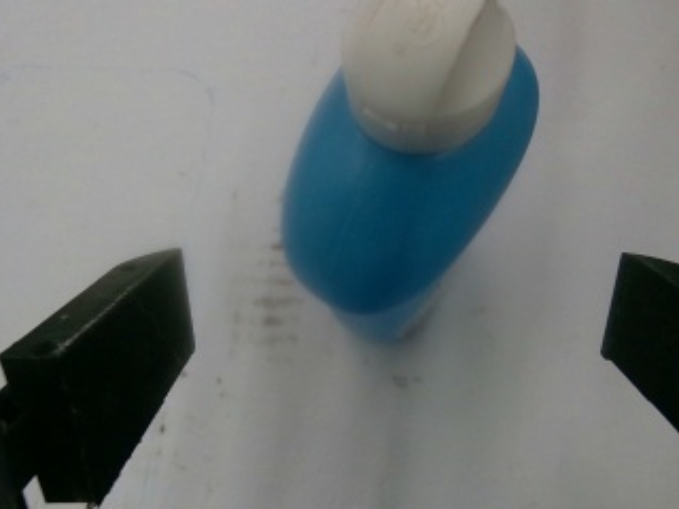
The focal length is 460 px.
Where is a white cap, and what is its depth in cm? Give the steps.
Position in the image: (429, 47)
Endpoints: (344, 76), (508, 76)
Span in pixels = 508 - 344 = 164 px
Actual span ~ 3.1 cm
Distance from the camera = focal length * actual span / span in pixels = 460 * 3.1 / 164 = 8.7 cm
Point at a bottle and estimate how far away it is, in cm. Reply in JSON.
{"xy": [416, 136], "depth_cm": 9.0}
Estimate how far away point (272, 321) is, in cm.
26.9
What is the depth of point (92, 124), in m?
0.311
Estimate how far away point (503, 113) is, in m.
0.103
